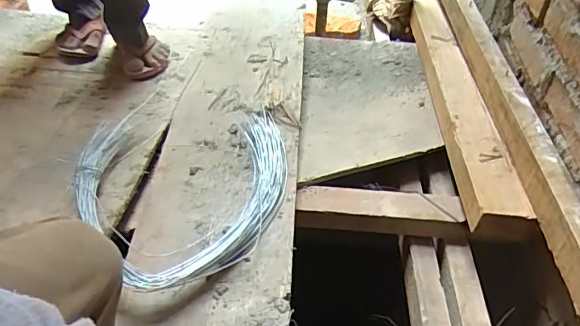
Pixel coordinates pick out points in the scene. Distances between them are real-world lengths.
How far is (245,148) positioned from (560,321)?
576 mm

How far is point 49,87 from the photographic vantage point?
108.4 centimetres

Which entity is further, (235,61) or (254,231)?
(235,61)

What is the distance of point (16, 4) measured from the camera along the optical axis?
151.9cm

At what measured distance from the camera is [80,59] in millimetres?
1152

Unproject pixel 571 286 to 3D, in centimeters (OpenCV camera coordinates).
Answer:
(36.9, 16.3, 64.3)

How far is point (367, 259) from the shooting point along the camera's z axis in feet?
5.970

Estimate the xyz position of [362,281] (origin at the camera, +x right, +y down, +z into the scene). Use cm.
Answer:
(27.6, 45.0, 186.5)

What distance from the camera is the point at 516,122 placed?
2.731ft

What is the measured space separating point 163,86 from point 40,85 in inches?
10.95

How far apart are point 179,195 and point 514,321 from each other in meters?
0.618

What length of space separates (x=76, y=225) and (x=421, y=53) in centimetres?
91.1

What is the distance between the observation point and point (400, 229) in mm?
842

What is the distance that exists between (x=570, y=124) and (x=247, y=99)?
0.559 meters

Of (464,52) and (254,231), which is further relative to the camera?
(464,52)

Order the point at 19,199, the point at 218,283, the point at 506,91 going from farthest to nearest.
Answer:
1. the point at 506,91
2. the point at 19,199
3. the point at 218,283

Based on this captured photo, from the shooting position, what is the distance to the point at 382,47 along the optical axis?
4.156 feet

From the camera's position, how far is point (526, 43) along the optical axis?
3.046ft

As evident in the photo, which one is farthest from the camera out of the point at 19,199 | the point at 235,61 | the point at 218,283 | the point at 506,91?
the point at 235,61

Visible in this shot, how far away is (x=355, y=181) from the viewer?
0.927 meters

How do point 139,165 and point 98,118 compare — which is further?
point 98,118

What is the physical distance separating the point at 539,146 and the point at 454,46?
0.441 meters

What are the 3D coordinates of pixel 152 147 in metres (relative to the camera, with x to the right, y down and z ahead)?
(-0.244, -0.028, 0.871)
